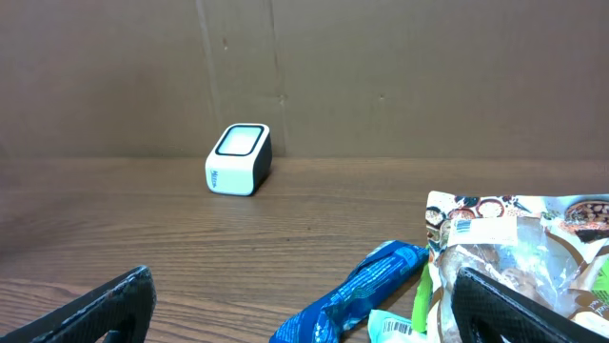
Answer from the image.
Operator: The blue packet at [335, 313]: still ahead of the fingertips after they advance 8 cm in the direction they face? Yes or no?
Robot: yes
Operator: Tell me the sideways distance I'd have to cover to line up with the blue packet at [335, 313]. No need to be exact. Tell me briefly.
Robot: Around 3 cm to the right.
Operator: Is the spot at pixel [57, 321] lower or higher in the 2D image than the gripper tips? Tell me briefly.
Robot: In the 2D image, the spot at pixel [57, 321] appears lower than the gripper tips.
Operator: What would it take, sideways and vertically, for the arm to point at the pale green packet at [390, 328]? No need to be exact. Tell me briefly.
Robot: Shift 7 cm to the right and 16 cm down.
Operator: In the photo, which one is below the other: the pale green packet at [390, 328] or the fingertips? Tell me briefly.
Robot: The pale green packet at [390, 328] appears below the fingertips in the photo.
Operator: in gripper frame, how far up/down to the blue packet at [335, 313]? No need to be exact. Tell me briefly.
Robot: It's 14 cm down.
